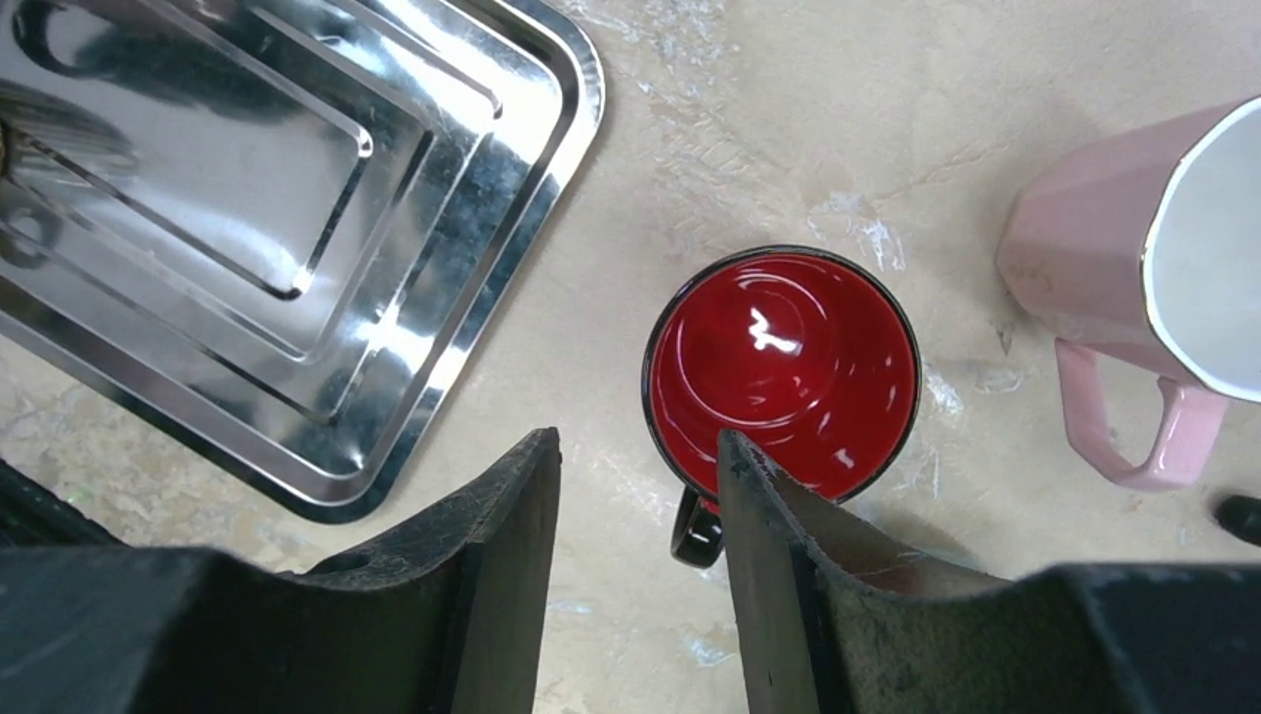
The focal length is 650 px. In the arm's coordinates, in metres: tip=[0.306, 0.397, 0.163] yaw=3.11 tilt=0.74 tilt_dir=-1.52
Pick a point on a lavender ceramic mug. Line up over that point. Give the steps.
Lavender ceramic mug: at (1132, 241)
Spot straight below the gripper: (650, 433)
Gap right in the picture ≈ 0.130 m
Gap up in the picture ≈ 0.058 m
Picture right, in the arm's axes = (cos(yaw), sin(yaw)) = (cos(3.11), sin(3.11)) = (-1.000, 0.032)
Picture up, in the arm's axes = (-sin(yaw), cos(yaw)) = (-0.032, -1.000)
Move = gap right * picture right + gap up * picture up = 0.130 * (-1.000, 0.032) + 0.058 * (-0.032, -1.000) = (-0.132, -0.054) m
New position = tip + move = (0.306, 0.397) + (-0.132, -0.054) = (0.174, 0.343) m
Distance to move = sqrt((-0.132)^2 + (-0.054)^2) = 0.143 m
Lined up to begin with (within 0.02 m)? 0.143 >= 0.02, so no
